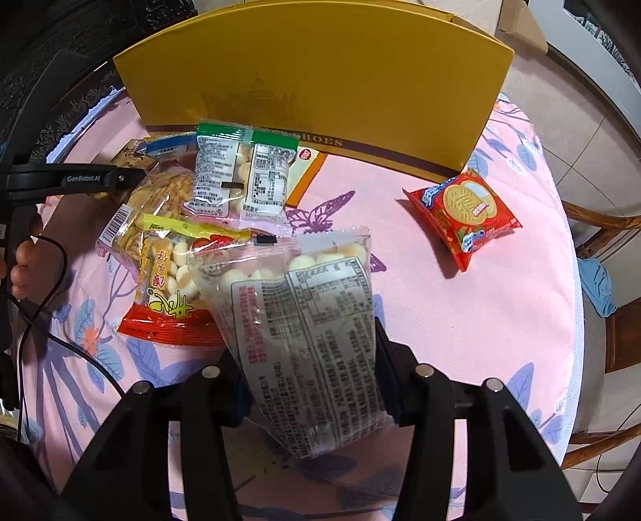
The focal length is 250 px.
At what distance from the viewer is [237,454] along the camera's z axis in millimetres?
96

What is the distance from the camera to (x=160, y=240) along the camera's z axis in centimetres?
12.1

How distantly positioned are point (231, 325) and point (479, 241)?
0.468 ft

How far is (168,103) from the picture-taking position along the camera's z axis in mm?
164

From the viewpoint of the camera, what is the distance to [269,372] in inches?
2.98

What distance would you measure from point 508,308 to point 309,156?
0.181m

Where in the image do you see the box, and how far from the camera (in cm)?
[321,80], 12.2 cm

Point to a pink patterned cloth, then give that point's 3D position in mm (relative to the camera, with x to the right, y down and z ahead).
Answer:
(461, 321), at (84, 34, 124)

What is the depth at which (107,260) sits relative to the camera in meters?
0.146

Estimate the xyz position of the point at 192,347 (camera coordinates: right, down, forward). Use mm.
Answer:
(-71, 48, 121)

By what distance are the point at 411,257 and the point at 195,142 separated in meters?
0.165

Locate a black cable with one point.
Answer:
[41, 324]

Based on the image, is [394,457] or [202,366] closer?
[394,457]

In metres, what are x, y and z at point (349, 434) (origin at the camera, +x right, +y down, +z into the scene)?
(0.013, 0.069, 0.081)

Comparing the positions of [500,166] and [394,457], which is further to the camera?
[500,166]

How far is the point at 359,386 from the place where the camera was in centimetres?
8.1

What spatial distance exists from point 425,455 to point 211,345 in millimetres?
112

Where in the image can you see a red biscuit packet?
(465,213)

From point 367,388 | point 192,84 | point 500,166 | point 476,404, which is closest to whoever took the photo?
point 476,404

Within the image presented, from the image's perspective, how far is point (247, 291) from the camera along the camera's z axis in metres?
0.083

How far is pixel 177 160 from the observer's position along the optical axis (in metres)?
0.152
